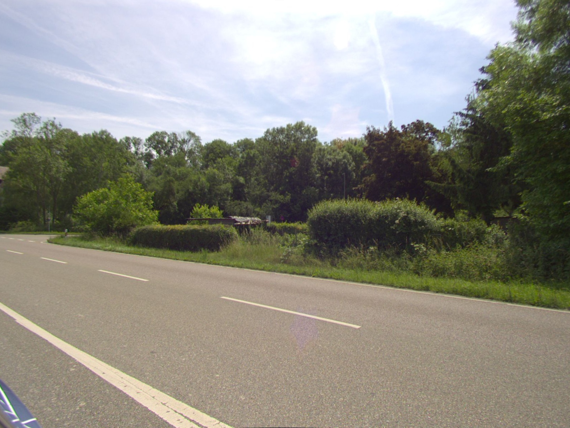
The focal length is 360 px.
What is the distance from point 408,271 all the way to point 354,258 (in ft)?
6.46

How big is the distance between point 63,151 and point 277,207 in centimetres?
3105

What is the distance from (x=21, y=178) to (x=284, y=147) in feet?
140

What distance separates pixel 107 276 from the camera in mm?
9917

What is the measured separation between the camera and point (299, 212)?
5457 cm

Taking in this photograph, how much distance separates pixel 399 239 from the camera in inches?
466

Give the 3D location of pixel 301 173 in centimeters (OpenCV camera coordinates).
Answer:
(282, -669, 6008)

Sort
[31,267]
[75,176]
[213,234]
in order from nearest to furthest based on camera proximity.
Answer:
[31,267] → [213,234] → [75,176]

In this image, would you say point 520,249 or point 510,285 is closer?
point 510,285

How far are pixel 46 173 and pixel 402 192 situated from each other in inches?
1813

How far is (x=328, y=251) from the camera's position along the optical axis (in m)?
13.0

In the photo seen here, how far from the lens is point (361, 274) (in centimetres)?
988

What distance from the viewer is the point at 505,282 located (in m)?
8.82

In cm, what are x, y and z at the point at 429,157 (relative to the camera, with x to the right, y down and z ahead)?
(1393, -528, 3440)

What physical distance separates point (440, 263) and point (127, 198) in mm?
25034

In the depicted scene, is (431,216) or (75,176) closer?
(431,216)

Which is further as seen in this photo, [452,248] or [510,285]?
[452,248]

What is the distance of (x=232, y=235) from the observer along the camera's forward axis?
18.1 metres

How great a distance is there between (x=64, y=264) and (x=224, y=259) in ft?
19.1

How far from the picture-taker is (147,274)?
10202 millimetres

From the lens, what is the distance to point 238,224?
108 feet

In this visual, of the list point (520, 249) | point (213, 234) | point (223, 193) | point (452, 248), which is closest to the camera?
point (520, 249)

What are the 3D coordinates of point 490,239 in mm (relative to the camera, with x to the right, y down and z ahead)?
(5898, 717, 10236)
